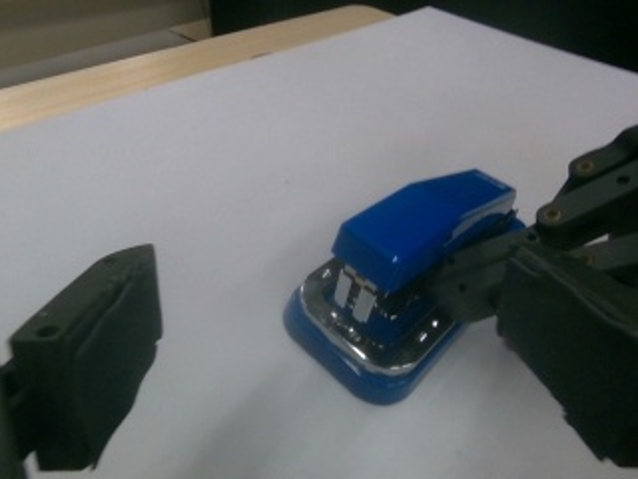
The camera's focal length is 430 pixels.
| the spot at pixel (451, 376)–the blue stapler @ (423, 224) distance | 0.065 m. |
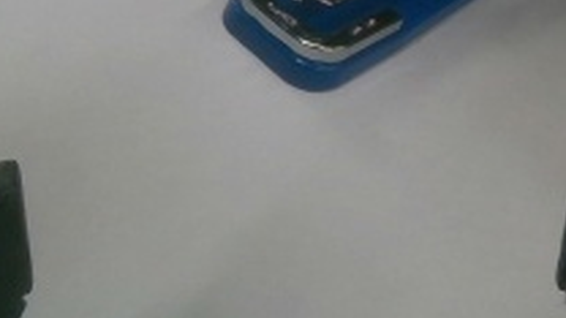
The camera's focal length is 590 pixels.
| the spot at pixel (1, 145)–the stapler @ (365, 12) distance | 0.140 m. |
